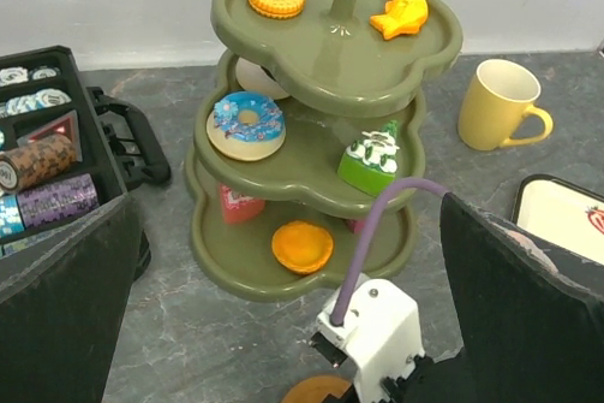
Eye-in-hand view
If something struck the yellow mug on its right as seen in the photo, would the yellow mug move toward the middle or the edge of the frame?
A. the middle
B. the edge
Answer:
A
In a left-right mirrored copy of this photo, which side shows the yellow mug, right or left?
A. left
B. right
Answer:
A
